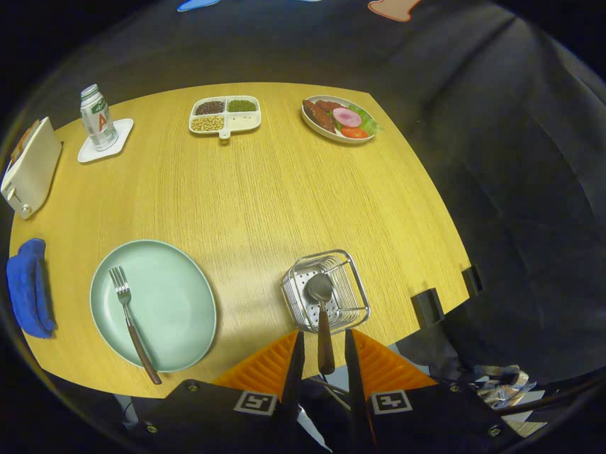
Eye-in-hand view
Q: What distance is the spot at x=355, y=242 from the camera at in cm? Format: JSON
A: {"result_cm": 39.8}
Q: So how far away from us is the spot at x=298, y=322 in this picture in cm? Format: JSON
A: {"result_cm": 28.7}
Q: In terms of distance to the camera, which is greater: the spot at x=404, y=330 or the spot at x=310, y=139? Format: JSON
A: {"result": "spot at x=310, y=139"}
